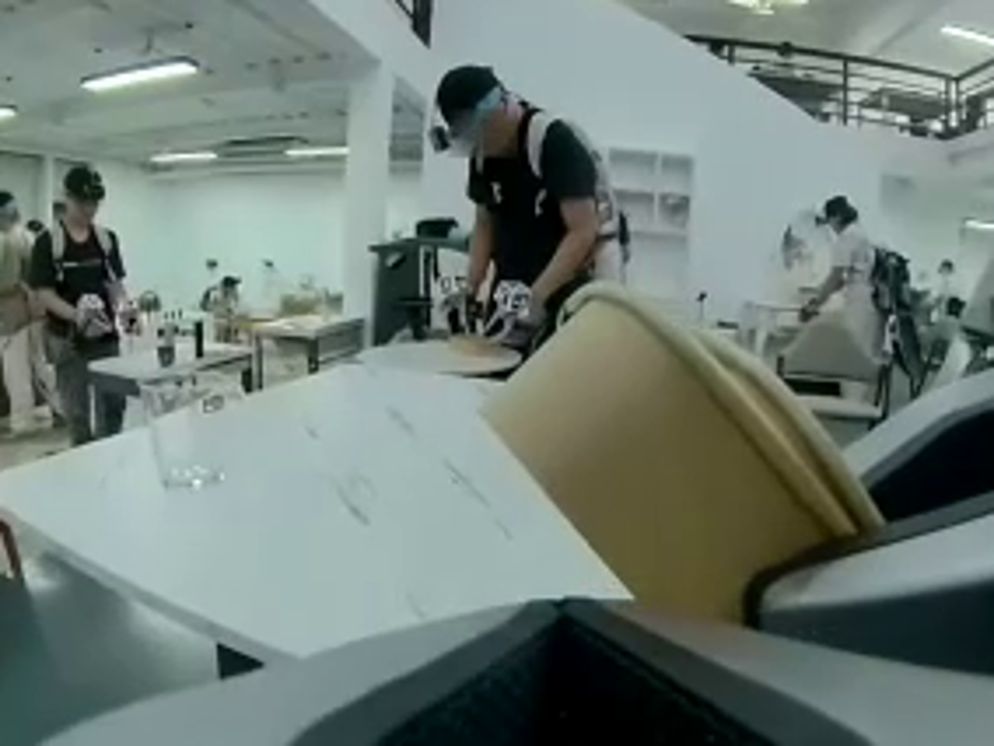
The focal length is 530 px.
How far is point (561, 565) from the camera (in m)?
0.377
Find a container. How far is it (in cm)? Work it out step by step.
Position in the image: (656, 464)
Edge pixels: (585, 535), (776, 376)
Span in the image = √((776 - 585)² + (535 - 376)²) = 249 px
Physical span ≈ 5.9 cm
Distance = focal length × physical span / span in the image = 530 × 5.9 / 249 = 12.6 cm
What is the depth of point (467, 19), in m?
4.081
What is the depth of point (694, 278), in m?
4.140
